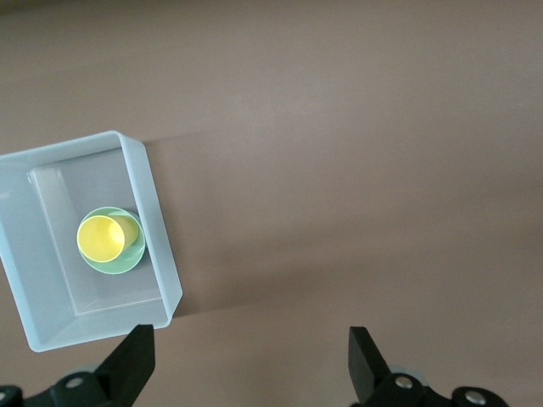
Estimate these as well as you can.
Operator: Work out how far point (221,113) is from the bin at (154,216). A rough figure will do. (Use 'unknown' if it's out of view.)
Robot: 9 in
Operator: Point to the cup. (Use 'unknown' if it's out of view.)
Robot: (102,237)
Operator: Find the bowl. Give the pixel, then the depth in inches. (Use 'unknown' if it's out of view.)
Robot: (115,263), 23 in
